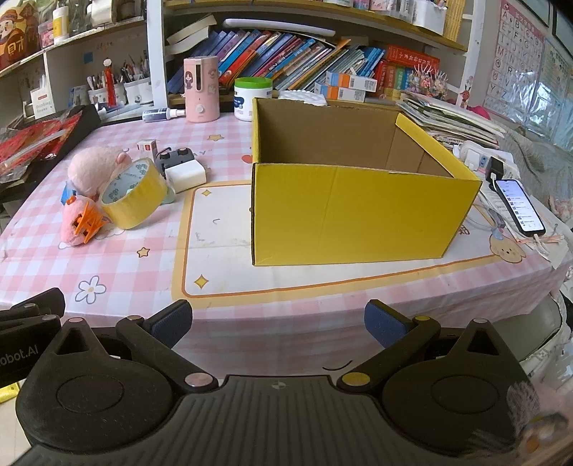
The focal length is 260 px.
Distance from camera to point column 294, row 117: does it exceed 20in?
no

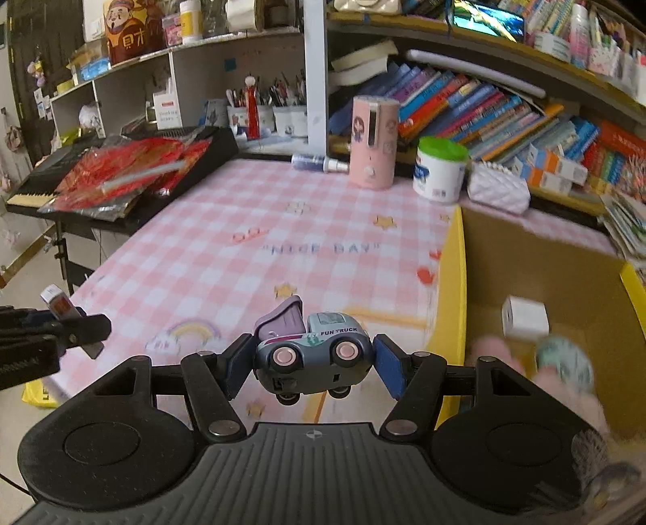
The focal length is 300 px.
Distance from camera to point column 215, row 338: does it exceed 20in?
no

